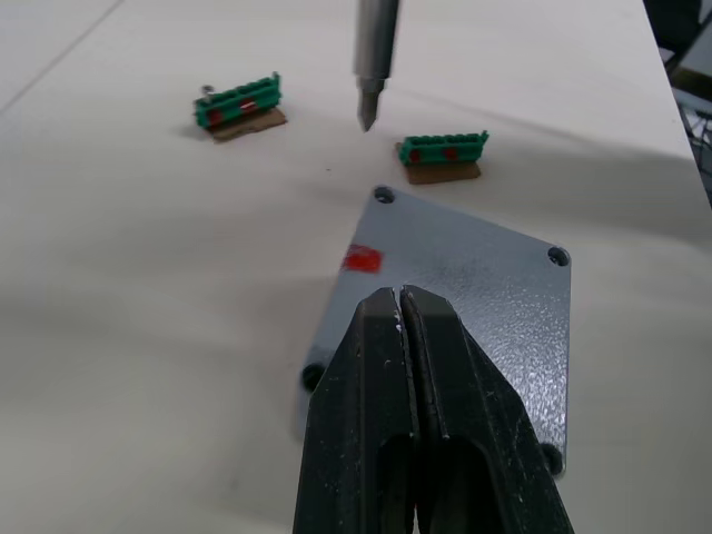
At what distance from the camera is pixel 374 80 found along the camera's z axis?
0.12 metres

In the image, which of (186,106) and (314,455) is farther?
(186,106)

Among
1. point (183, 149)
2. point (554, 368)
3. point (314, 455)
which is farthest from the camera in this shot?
point (183, 149)

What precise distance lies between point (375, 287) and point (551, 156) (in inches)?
7.78

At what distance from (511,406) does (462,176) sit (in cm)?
19.7

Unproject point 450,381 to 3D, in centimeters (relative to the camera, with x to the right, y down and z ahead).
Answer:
(1.3, 1.7, 6.4)

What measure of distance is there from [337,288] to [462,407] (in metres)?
0.07

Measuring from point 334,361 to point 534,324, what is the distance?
8.1 cm

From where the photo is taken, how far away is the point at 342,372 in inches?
2.70

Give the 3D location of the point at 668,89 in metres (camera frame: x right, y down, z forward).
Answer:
(0.248, -0.141, 0.347)

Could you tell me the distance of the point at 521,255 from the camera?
5.65 inches

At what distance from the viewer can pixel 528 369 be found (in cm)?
12.0

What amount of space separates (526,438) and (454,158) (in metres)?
0.20

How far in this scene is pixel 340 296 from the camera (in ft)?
0.41

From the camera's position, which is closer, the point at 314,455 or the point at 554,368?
the point at 314,455

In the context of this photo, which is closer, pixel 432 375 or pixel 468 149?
pixel 432 375

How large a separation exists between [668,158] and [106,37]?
37.4 centimetres

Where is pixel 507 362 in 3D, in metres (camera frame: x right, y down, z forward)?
(0.041, 0.026, 0.120)

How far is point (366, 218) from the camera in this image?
0.472 ft

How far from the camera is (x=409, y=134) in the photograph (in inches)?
10.22

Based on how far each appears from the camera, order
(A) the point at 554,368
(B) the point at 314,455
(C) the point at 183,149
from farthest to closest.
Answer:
1. (C) the point at 183,149
2. (A) the point at 554,368
3. (B) the point at 314,455

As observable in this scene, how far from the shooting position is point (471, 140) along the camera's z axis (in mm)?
238

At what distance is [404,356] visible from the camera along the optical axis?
0.229ft
